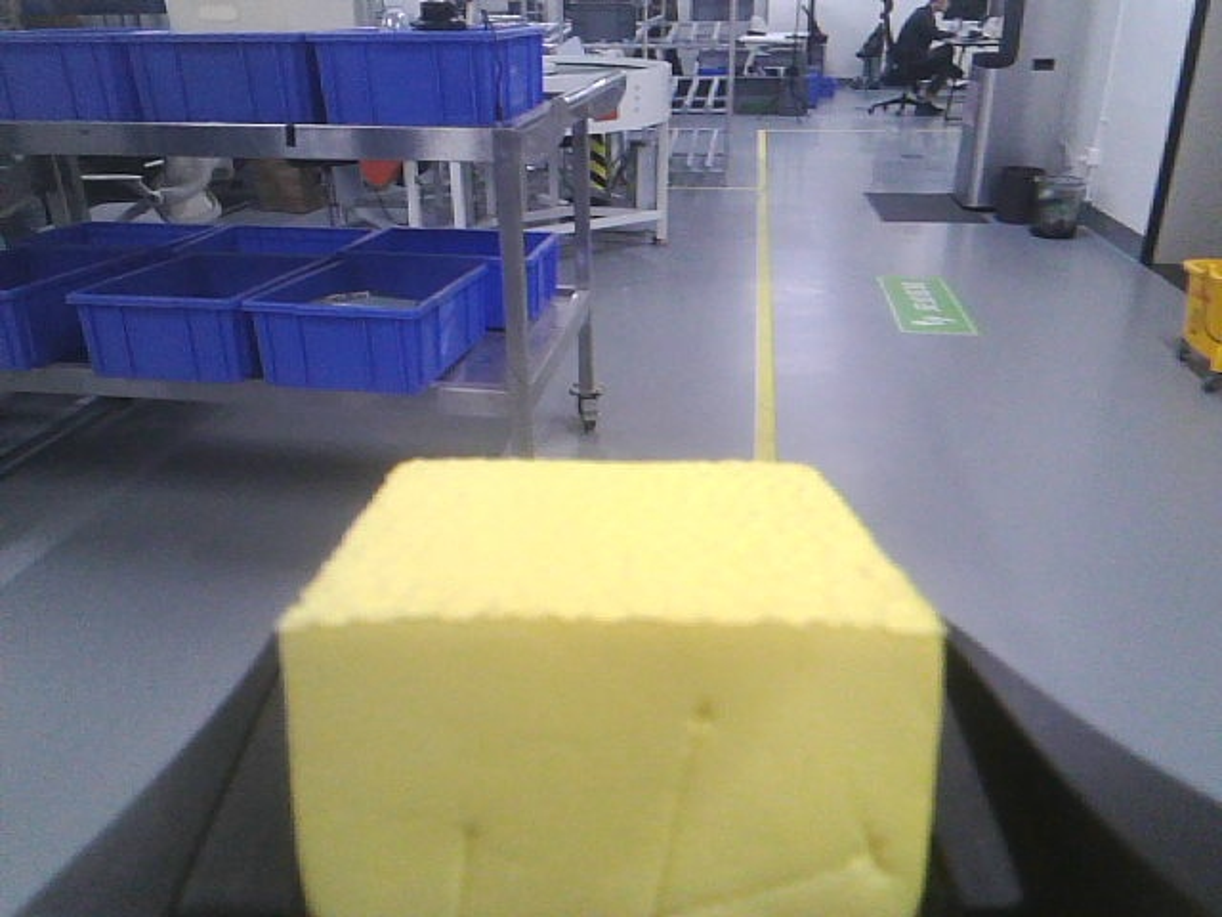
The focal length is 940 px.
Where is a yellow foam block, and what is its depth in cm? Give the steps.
Pixel: (611, 554)
Endpoints: (281, 687), (944, 687)
Apparent size = 944 - 281 = 663 px
Real size ~ 5.2 cm
Depth = focal length * real size / apparent size = 940 * 5.2 / 663 = 7.4 cm
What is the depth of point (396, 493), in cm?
9.3
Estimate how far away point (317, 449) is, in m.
2.391
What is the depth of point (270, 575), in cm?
188.1
